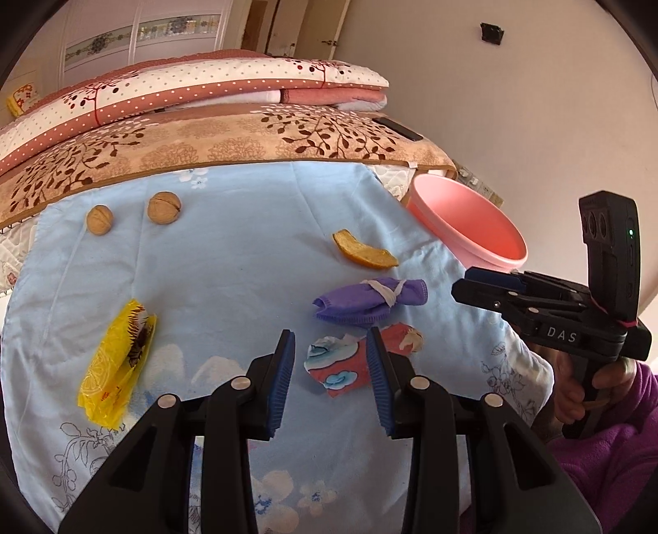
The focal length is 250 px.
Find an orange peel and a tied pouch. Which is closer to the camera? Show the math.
Orange peel: pixel (364, 256), depth ~ 24.5 cm
Tied pouch: pixel (370, 298), depth ~ 18.6 cm
Compare the depths: 18.6 < 24.5
Closer to the camera: tied pouch
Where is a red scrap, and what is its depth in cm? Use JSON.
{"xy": [346, 366], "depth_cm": 15.2}
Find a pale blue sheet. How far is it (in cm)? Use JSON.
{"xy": [230, 279], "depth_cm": 20.4}
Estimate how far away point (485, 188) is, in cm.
122.2
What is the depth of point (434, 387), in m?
0.072
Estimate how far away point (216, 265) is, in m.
0.209
